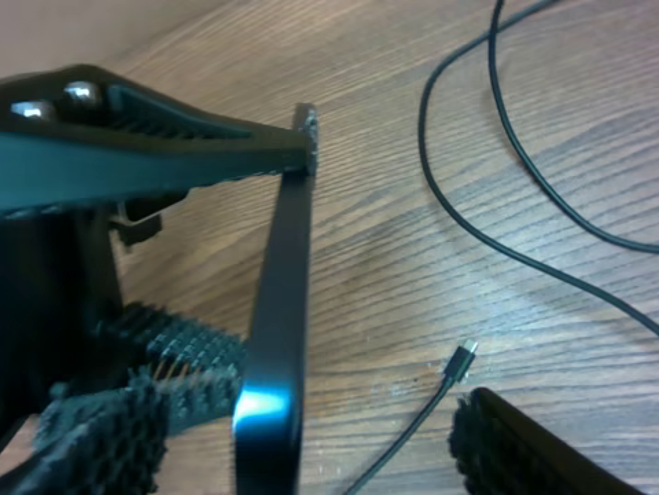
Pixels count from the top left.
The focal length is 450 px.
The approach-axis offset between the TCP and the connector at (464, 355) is 15.8 cm.
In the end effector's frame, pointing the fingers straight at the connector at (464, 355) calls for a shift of 9.0 cm to the right and 11.0 cm down.
